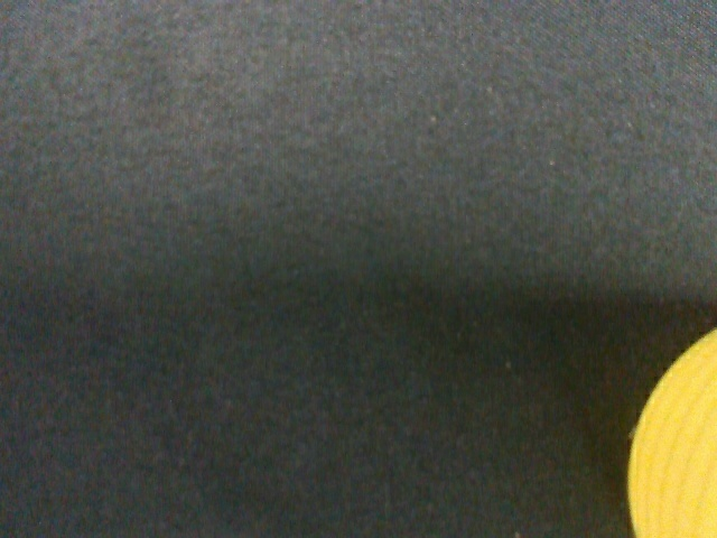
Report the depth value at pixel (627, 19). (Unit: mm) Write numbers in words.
one hundred seventeen millimetres
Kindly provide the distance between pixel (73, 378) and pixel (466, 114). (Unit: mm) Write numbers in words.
eighty-two millimetres
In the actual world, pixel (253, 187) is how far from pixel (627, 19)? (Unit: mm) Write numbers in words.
seventy millimetres
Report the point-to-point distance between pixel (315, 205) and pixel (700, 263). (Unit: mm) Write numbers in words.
sixty-six millimetres
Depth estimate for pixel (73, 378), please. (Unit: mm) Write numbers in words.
one hundred nineteen millimetres
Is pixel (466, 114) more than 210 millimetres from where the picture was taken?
no
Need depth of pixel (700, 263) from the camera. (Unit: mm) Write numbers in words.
one hundred sixteen millimetres
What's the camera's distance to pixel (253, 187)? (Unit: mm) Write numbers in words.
one hundred eighteen millimetres
